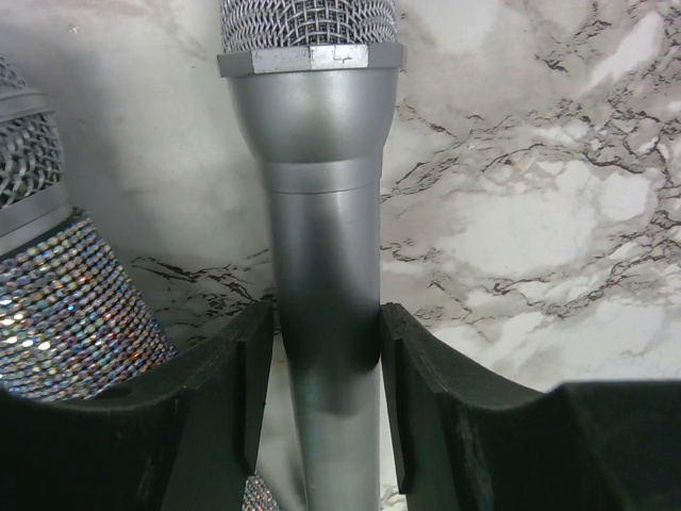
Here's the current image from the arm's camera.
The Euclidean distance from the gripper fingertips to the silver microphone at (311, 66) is eighty-four millimetres.
